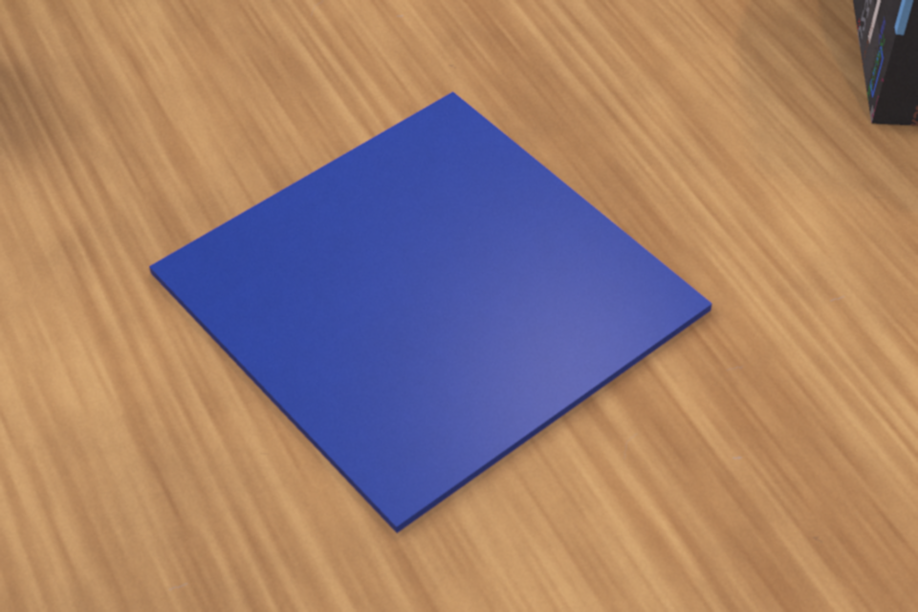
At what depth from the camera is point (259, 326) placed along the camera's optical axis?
0.413 meters

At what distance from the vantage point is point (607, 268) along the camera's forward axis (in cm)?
42.6

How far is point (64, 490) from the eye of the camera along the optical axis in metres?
0.385

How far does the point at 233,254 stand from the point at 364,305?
0.131ft

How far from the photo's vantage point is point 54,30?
1.612 ft

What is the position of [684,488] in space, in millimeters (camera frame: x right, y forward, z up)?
(54, 385, -44)

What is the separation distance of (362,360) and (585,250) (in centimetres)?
7.0

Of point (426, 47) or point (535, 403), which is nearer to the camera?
point (535, 403)

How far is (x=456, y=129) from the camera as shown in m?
0.459

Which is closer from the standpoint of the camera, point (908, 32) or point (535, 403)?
point (535, 403)

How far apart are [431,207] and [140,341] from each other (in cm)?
8.8

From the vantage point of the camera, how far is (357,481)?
38.3cm

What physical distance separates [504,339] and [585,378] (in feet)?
0.078

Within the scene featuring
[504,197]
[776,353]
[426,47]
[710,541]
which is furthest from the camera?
[426,47]

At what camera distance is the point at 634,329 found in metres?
0.412

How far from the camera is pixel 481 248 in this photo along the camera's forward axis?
43.0cm

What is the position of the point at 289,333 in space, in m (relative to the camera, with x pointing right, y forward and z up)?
(-0.044, 0.412, -0.007)
